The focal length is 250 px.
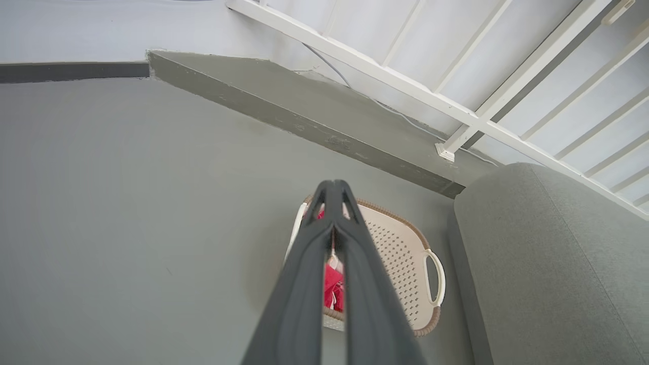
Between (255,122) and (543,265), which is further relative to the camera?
(255,122)

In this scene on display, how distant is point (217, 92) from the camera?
719 millimetres

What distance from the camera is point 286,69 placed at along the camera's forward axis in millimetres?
897

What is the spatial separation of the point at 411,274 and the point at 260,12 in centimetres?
77.7

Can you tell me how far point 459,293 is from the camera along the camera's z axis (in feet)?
2.051

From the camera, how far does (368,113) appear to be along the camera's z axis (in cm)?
93.4

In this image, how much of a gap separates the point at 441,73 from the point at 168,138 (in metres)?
0.856

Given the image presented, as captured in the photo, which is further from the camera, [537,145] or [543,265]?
[537,145]

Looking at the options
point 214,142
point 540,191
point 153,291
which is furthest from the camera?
point 214,142

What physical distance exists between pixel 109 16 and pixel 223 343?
0.745 meters

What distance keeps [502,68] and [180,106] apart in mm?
1105

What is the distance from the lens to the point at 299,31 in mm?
706

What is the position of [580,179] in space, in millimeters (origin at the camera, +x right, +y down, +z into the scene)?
(1037, 30, 941)

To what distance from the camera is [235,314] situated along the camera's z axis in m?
0.424

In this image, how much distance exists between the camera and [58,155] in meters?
0.464

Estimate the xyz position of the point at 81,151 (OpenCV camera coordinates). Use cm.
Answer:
(-51.0, -4.3, 48.9)

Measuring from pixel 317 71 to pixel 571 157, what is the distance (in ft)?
3.496

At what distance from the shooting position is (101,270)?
1.259 ft

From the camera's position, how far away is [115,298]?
1.213 feet

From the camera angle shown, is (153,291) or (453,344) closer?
(153,291)

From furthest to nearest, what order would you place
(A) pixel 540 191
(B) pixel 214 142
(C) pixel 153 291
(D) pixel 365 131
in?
(D) pixel 365 131, (B) pixel 214 142, (A) pixel 540 191, (C) pixel 153 291

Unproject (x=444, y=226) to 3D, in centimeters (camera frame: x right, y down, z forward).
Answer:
(39.6, 17.7, 80.0)

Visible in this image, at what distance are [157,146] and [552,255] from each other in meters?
0.854
